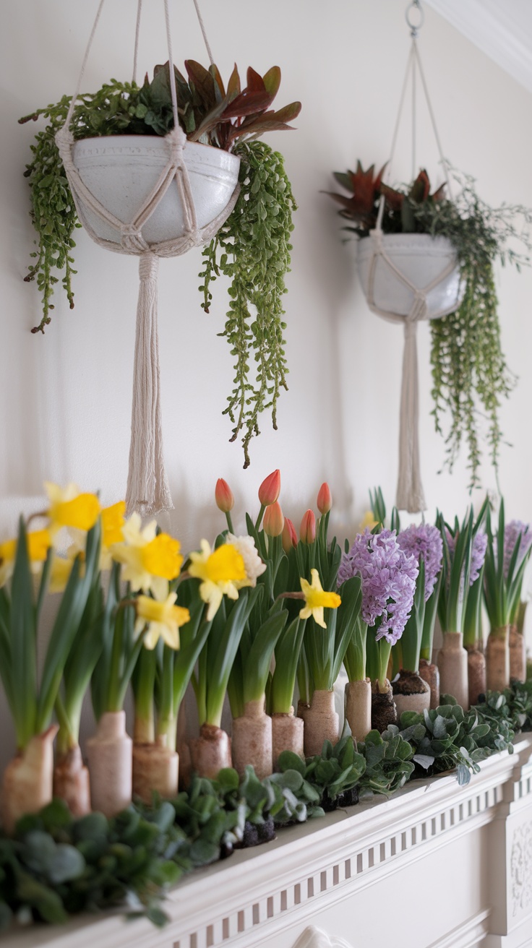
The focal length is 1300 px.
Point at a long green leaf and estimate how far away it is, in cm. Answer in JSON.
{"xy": [23, 644], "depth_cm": 129.0}
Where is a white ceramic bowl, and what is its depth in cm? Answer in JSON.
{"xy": [140, 175], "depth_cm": 147.0}
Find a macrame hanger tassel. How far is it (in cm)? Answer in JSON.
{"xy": [147, 403], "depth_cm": 155.8}
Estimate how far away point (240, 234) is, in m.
1.618
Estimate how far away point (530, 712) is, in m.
1.968
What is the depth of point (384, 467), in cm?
215.1
